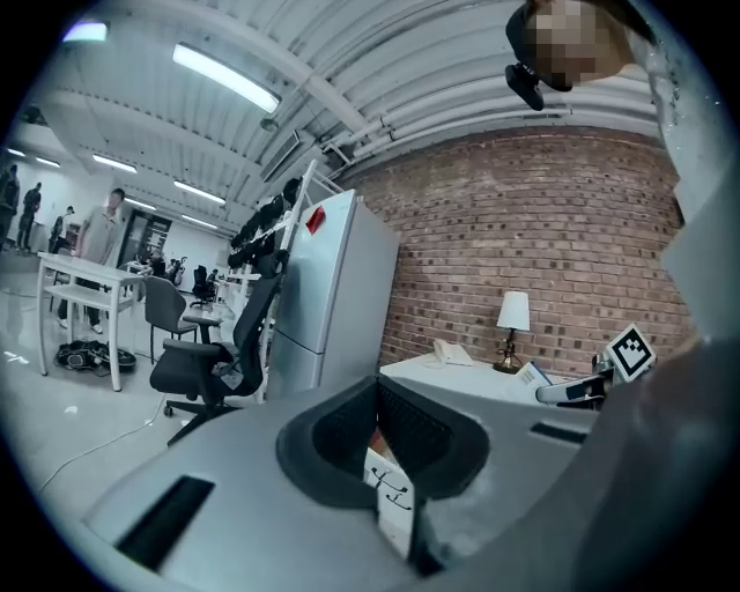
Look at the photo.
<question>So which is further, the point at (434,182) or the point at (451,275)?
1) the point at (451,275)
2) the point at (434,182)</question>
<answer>2) the point at (434,182)</answer>
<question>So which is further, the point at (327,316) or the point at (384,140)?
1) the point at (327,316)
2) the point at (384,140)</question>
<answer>2) the point at (384,140)</answer>
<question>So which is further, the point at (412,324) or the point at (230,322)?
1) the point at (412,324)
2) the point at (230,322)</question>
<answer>2) the point at (230,322)</answer>
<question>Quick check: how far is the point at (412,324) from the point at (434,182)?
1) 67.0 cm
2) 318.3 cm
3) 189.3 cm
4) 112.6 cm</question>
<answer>4) 112.6 cm</answer>
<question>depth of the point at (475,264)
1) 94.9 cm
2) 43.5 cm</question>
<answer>1) 94.9 cm</answer>
